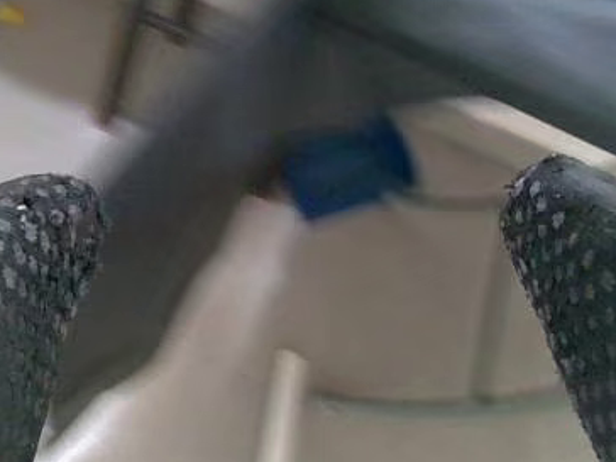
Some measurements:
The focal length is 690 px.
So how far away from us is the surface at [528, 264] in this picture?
Close to 0.099 m.
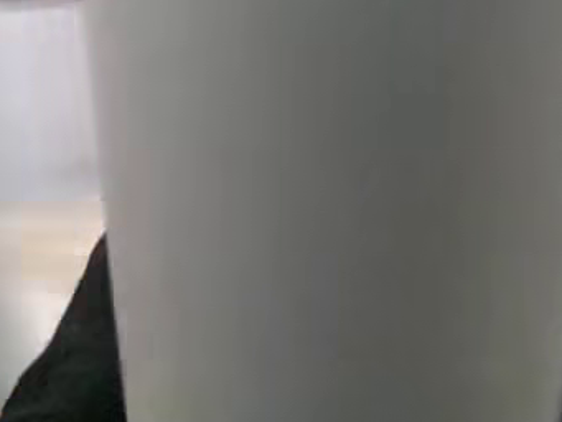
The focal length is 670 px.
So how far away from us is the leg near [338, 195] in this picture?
Close to 0.051 m.
